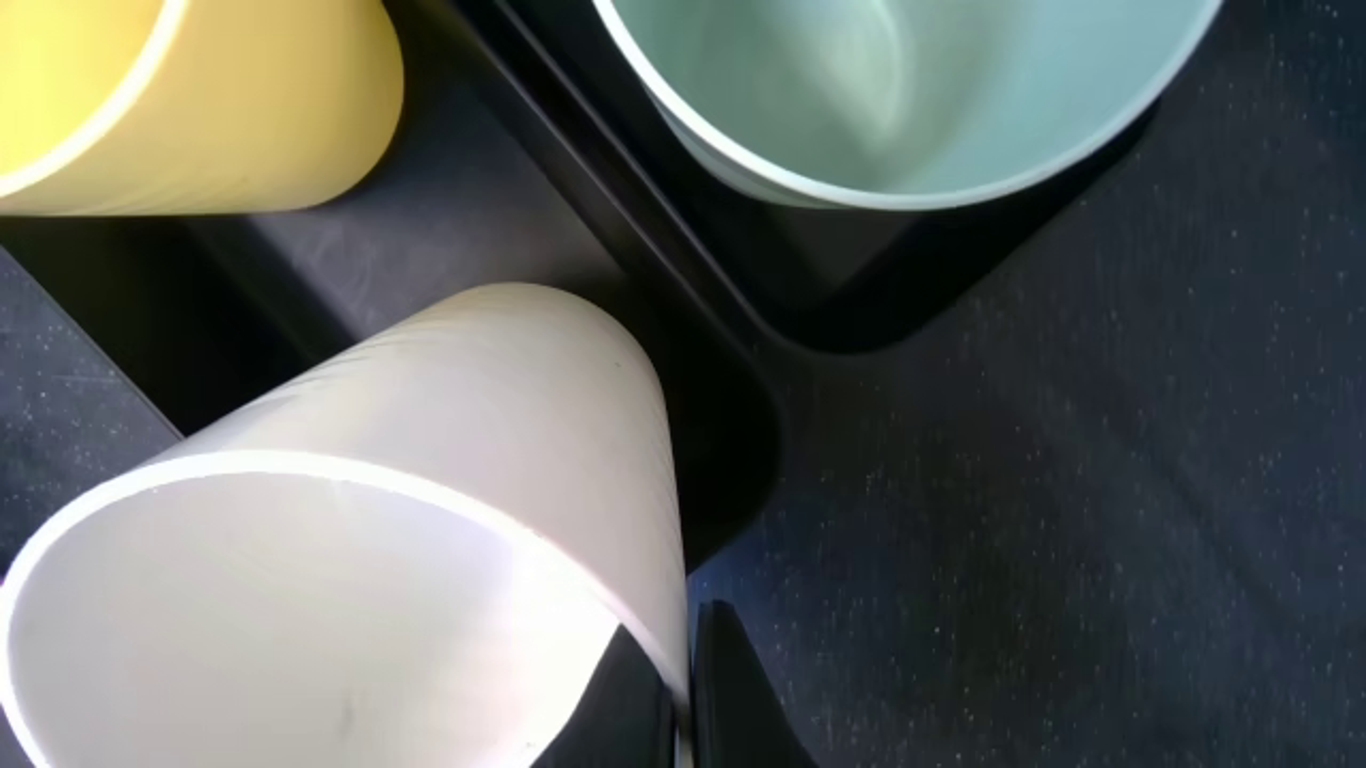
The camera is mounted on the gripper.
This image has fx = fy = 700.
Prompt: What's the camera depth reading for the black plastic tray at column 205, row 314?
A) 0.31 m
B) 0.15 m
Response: B) 0.15 m

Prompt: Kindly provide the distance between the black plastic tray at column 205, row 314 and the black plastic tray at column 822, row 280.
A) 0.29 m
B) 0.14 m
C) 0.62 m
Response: B) 0.14 m

